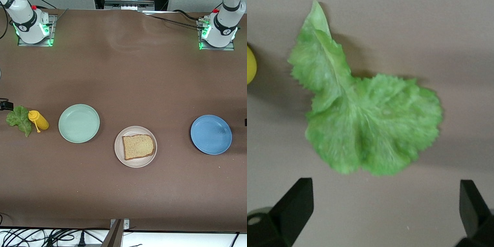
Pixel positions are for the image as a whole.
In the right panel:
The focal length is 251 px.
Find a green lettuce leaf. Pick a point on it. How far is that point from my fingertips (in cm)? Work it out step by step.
Where the fingertips would meet: at (388, 185), depth ≈ 16.4 cm
Green lettuce leaf: at (368, 123), depth ≈ 23.0 cm
Forward = object depth - fingertip depth = 23.0 - 16.4 = 6.6 cm
Right of the fingertips ≈ -2.3 cm
Down from the fingertips ≈ -3.3 cm
Total distance = √(forward² + right² + down²) = √(6.6² + (-2.3)² + (-3.3)²) = 7.7 cm
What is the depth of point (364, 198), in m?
0.27
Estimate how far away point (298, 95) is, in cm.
23.4
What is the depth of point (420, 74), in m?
0.22
